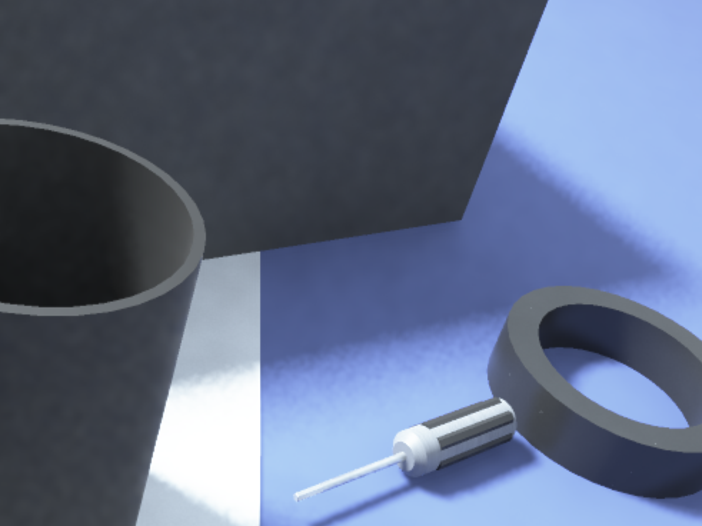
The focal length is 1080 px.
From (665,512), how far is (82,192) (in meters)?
0.242

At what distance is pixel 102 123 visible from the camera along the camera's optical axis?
0.378 metres

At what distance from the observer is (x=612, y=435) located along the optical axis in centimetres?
38.8

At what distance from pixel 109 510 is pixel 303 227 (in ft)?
0.710

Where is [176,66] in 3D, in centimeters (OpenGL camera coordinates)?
(-6.2, 6.9, -38.2)

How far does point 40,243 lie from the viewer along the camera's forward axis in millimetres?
308

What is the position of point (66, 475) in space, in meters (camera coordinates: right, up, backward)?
(-0.067, -0.050, -0.256)

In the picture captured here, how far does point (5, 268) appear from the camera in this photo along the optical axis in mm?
311

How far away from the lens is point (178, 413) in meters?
0.366

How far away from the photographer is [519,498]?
15.01 inches

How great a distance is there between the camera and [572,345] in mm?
472

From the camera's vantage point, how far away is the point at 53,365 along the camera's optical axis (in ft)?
0.766

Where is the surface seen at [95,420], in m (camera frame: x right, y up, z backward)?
(-0.059, -0.037, -0.250)

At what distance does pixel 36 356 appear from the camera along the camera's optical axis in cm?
23.0
